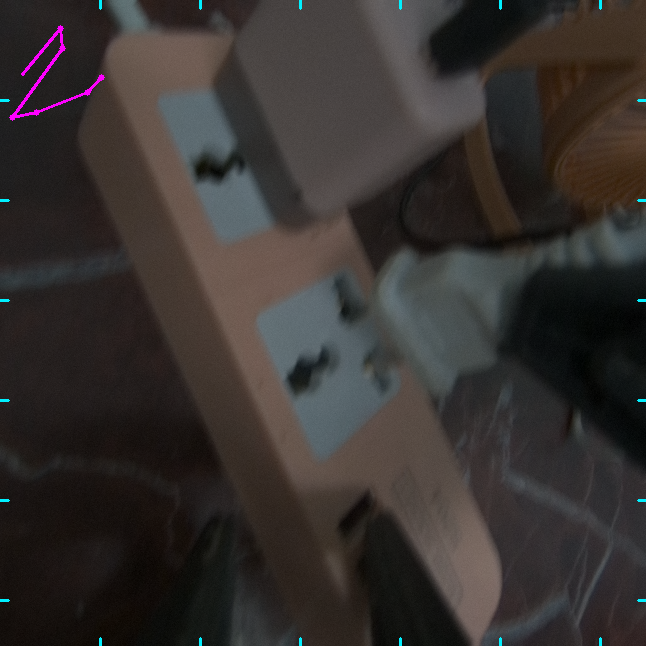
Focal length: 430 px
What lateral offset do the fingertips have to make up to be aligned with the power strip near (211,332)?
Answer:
Looks like 1.8cm left.
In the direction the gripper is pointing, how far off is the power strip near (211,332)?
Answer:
Estimated 1.6cm.
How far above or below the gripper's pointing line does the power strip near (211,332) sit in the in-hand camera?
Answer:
3.9cm up.
